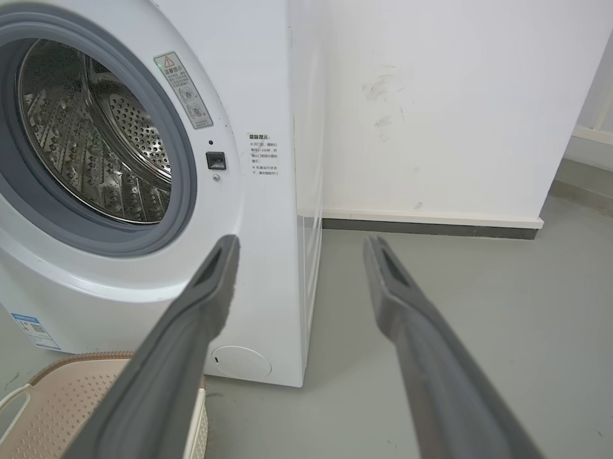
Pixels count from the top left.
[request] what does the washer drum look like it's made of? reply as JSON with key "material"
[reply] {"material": "metal"}
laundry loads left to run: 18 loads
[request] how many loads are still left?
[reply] 18 loads
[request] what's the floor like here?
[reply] It's a plain, smooth grey floor.
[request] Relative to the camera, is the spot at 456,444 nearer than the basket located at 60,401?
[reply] yes
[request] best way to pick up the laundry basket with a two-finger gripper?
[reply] Pinch it by the rim or handle and lift slowly so it stays level.
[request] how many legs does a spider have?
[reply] A spider has eight legs.
